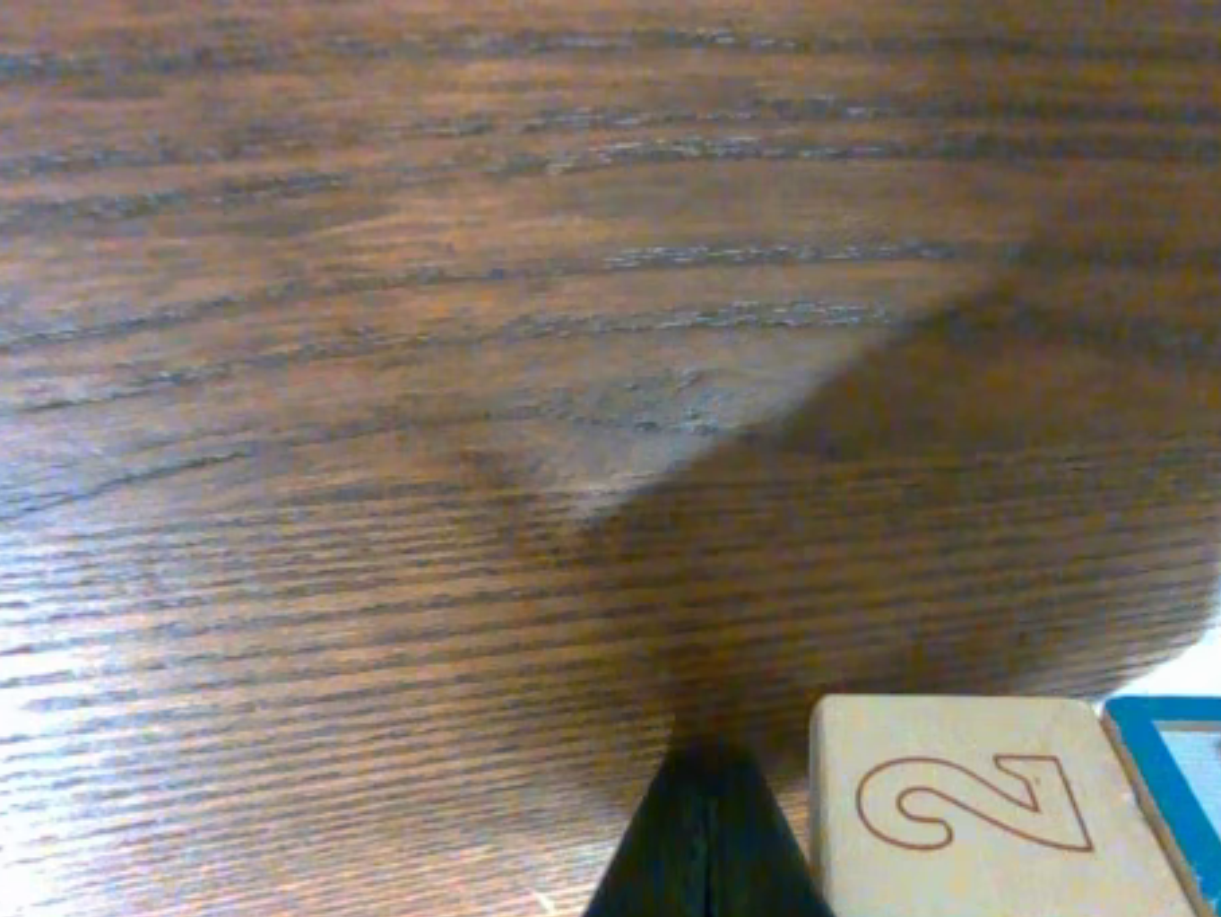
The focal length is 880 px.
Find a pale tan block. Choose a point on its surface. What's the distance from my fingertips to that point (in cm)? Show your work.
Where the fingertips would meet: at (712, 795), depth ≈ 9.5 cm
Pale tan block: at (982, 832), depth ≈ 8.0 cm
Ahead = object depth − fingertip depth = 8.0 − 9.5 = -1.5 cm
Right of the fingertips ≈ 2.5 cm
Down from the fingertips ≈ -0.2 cm
Distance = √(ahead² + right² + down²) = √((-1.5)² + 2.5² + (-0.2)²) = 2.9 cm
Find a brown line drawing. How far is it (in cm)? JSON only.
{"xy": [1026, 802], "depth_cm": 8.3}
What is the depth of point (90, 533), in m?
0.07
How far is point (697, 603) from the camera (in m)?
0.09
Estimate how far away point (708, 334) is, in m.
0.08
